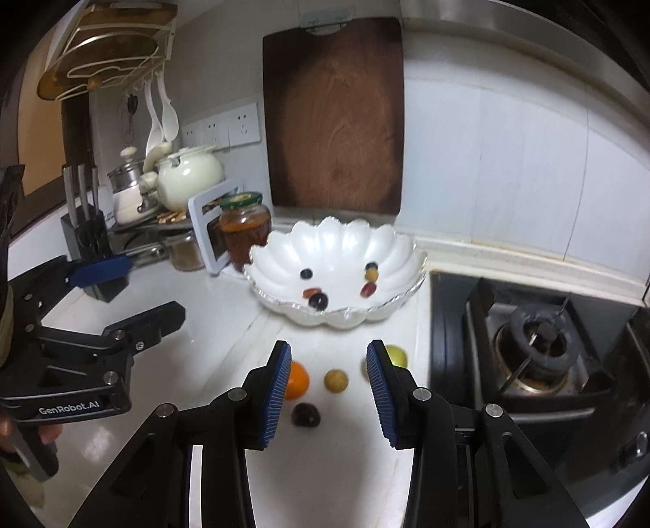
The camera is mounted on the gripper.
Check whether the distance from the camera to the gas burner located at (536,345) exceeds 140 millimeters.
Yes

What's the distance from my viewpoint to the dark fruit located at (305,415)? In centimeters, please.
21.9

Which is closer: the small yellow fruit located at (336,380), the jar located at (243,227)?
small yellow fruit

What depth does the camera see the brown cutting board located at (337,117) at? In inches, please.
14.9

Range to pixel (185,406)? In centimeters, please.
23.9

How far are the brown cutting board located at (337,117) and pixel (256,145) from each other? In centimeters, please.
20.1

